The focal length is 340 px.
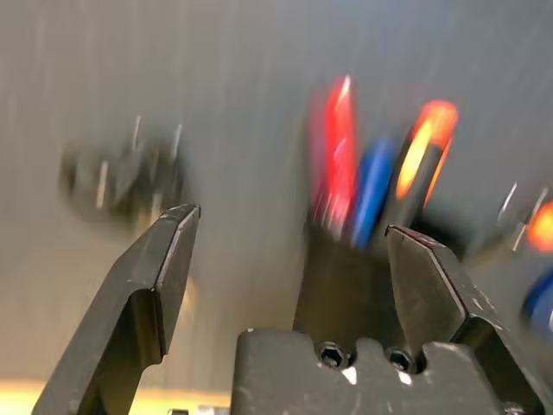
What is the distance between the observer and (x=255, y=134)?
0.214 m

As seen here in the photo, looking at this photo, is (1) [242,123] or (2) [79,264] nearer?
(1) [242,123]

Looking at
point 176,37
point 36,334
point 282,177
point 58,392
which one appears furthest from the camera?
point 36,334

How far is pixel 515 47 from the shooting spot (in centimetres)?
19.4

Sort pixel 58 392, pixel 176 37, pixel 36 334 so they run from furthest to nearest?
pixel 36 334 > pixel 176 37 > pixel 58 392

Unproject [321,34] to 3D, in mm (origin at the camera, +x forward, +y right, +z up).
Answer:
(185, 27, 98)

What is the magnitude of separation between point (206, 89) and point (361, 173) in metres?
0.102

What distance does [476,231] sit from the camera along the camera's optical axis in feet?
0.870

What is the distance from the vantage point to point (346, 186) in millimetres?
198

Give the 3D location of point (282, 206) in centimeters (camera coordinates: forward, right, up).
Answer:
(24.4, 0.6, 0.4)

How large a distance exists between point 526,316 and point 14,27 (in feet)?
1.485

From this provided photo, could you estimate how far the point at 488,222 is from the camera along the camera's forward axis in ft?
0.856

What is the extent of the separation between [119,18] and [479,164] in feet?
0.790

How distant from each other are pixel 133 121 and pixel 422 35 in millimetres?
175

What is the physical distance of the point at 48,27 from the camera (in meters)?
0.177

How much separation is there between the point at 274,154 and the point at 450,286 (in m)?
0.154

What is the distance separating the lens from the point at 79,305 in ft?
0.941

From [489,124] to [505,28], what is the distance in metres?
0.056

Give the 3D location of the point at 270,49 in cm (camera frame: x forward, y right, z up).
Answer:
(18.8, -0.2, 9.0)

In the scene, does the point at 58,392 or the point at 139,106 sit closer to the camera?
the point at 58,392

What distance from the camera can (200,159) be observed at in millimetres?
221

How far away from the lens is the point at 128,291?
0.077 m

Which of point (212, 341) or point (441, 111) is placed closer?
point (441, 111)
